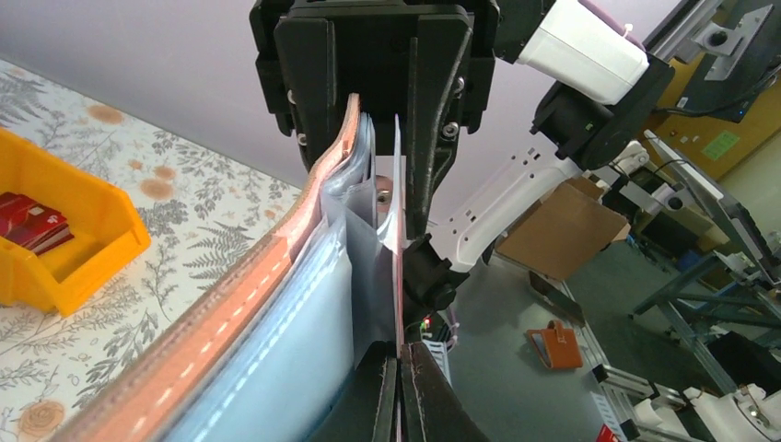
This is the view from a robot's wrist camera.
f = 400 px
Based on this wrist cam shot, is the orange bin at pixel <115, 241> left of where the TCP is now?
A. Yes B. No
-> A
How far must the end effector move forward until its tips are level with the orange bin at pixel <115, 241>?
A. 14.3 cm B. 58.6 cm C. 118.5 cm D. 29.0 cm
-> D
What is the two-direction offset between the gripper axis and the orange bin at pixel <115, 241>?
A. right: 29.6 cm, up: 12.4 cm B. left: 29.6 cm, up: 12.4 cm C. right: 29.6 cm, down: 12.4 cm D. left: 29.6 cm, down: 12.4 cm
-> D
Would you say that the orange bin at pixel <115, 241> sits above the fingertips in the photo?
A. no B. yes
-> B
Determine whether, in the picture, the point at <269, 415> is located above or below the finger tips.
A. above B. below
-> B
